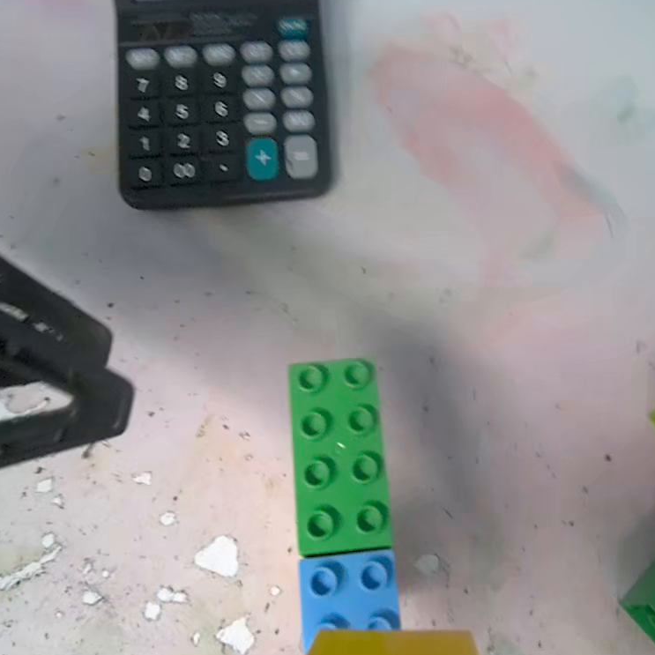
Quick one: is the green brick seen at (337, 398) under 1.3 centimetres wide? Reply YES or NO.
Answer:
NO.
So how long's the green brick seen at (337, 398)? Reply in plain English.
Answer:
around 6.4 centimetres
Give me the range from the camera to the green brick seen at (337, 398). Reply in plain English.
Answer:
21.4 centimetres from the camera.
